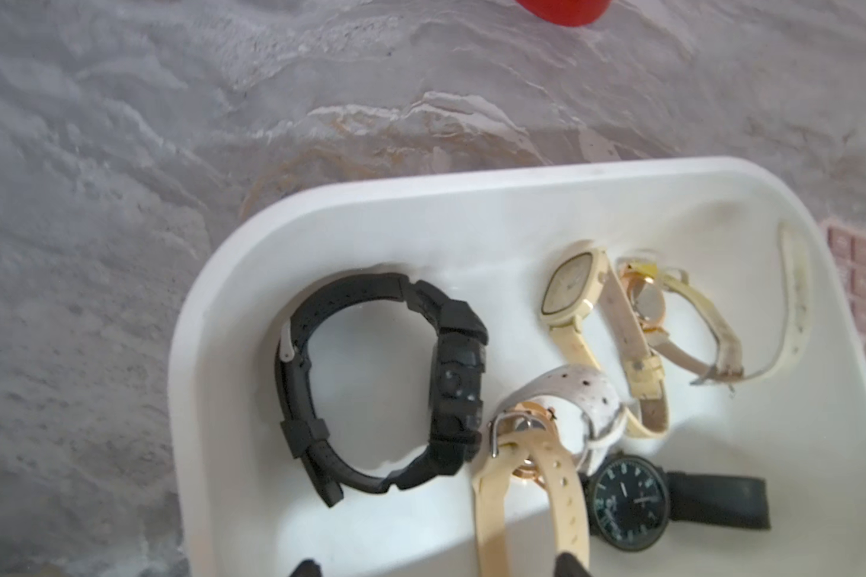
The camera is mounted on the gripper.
### If this photo were flipped left to right, would the slim black watch located at (640, 497) appear to the left or right of the chunky black watch located at (462, 334)?
left

### Scanning sideways across the image, starting from which edge, left or right, would the beige watch located at (584, 285) turn up sooner?
right

### If things can only be pushed leftward in the camera's view, which of the chunky black watch located at (462, 334) or the slim black watch located at (640, 497) should be pushed to widen the gap between them?
the chunky black watch

### Viewed upside down, would the chunky black watch located at (462, 334) look lower in the photo than the slim black watch located at (640, 497)?
yes

